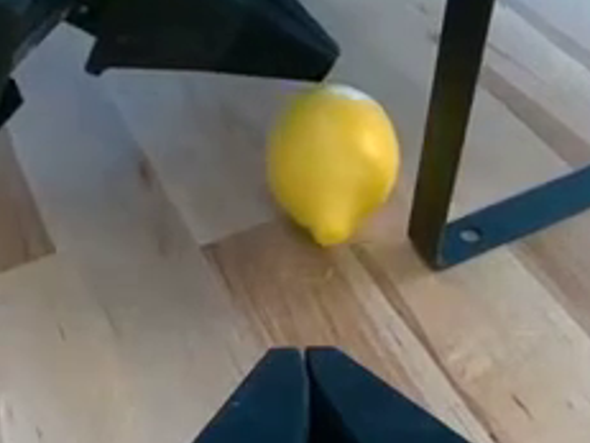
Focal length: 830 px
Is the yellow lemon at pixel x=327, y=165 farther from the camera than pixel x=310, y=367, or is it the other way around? yellow lemon at pixel x=327, y=165
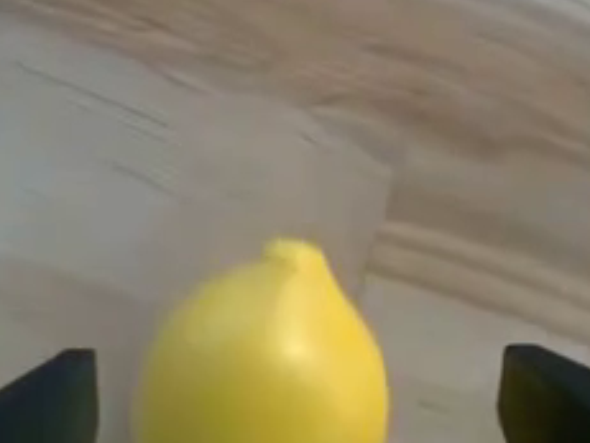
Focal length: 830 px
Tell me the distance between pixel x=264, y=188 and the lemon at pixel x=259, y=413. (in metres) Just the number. 0.050
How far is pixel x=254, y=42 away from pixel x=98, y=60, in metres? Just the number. 0.030
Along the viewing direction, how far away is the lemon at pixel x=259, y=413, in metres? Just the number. 0.130
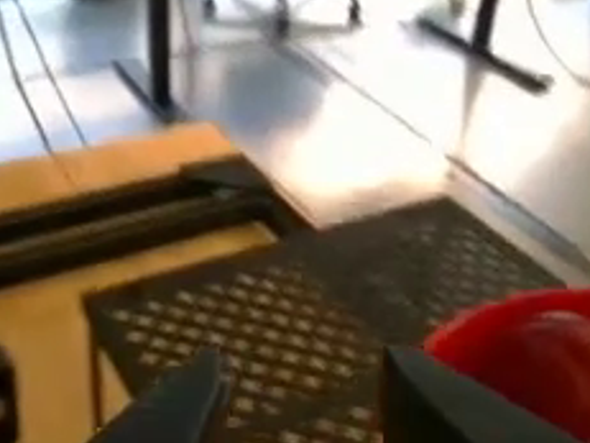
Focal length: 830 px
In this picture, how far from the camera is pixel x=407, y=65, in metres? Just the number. 3.201
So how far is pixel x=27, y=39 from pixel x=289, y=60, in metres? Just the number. 1.025
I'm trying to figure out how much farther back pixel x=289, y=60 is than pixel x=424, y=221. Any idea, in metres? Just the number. 2.694
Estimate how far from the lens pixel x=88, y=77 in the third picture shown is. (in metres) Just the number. 2.904
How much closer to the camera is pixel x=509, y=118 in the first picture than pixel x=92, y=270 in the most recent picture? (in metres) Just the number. 0.292
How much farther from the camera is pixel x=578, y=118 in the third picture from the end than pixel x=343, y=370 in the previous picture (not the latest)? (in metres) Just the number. 0.192
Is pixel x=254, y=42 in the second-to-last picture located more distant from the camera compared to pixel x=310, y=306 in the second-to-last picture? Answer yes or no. yes
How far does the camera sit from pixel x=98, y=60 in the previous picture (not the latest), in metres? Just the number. 0.159
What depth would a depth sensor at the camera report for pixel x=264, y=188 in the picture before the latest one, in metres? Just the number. 0.164
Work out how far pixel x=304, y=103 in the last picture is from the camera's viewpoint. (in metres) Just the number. 2.863
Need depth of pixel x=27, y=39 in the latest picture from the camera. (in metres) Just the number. 3.169
